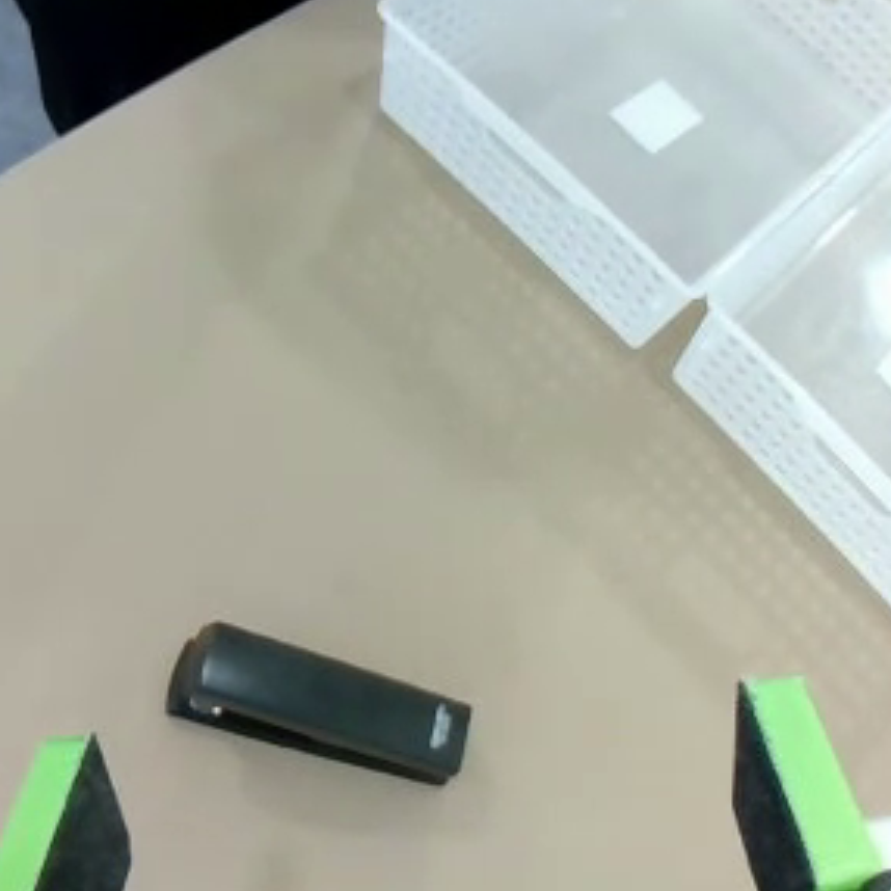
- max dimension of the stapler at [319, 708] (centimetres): 12
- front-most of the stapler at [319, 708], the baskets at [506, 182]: stapler
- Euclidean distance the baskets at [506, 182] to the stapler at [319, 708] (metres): 0.28
